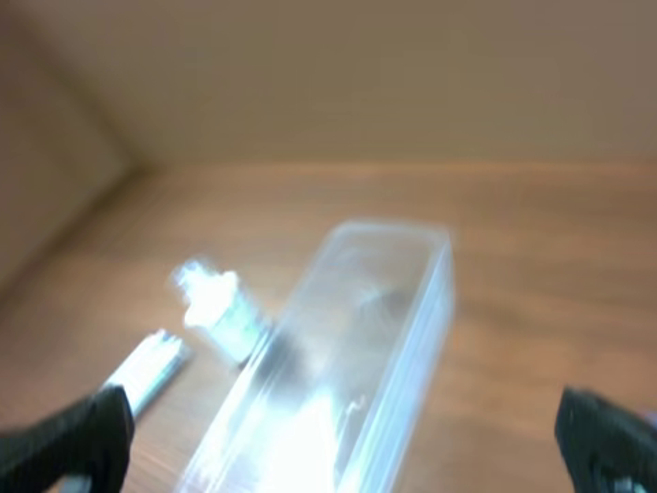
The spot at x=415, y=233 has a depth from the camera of 0.435 metres.
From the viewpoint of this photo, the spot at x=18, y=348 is 0.688 metres away.
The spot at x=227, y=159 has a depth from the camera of 0.855 metres.
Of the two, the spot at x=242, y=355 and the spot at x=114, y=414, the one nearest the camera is the spot at x=114, y=414.
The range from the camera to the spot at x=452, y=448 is 0.377 metres.
